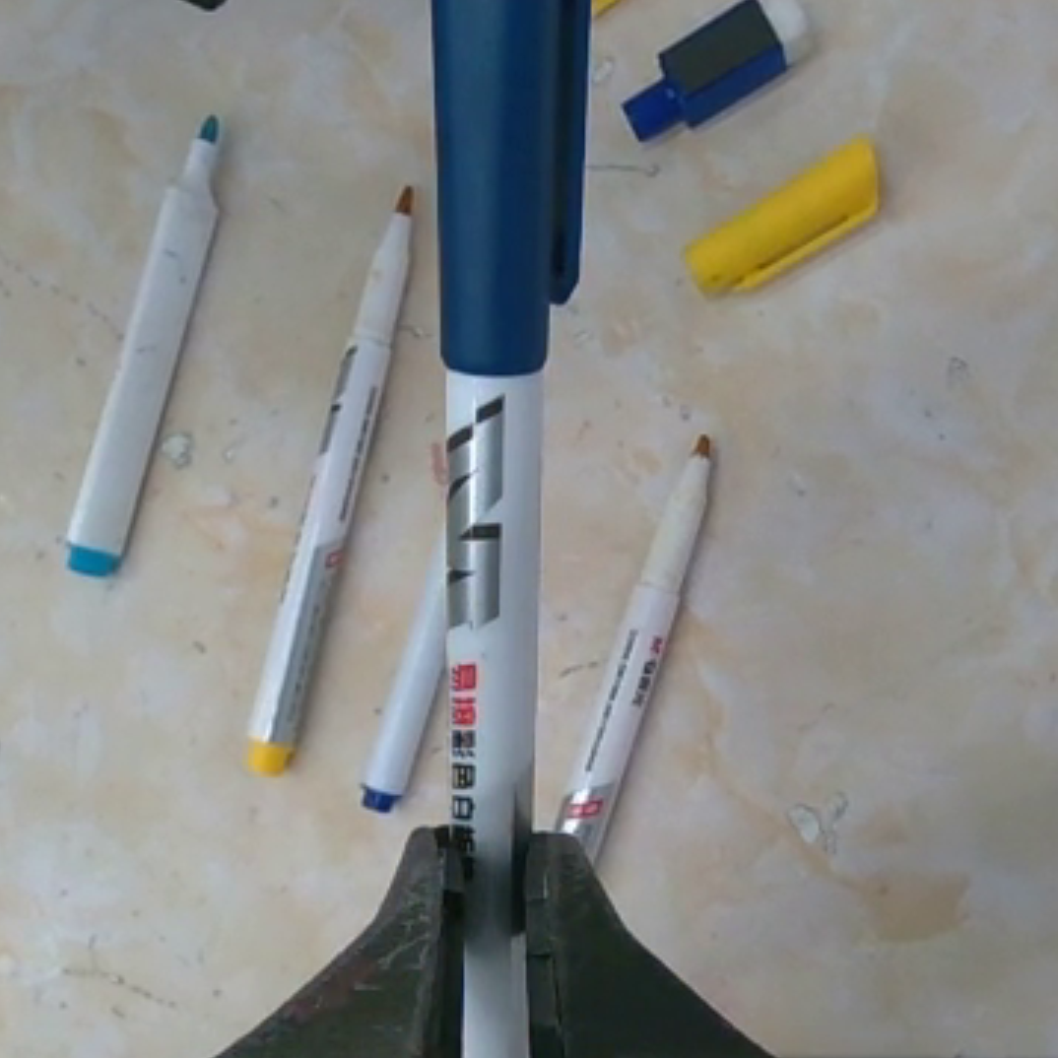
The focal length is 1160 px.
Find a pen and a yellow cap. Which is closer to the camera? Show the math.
Pen: at (370, 350), depth ≈ 25.7 cm
Yellow cap: at (828, 199), depth ≈ 22.9 cm
Comparison: 22.9 < 25.7
Closer: yellow cap
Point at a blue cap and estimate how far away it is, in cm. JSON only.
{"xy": [651, 110], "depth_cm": 24.0}
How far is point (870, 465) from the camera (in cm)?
23.6
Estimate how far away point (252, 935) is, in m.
0.273
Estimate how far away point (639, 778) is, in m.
0.248
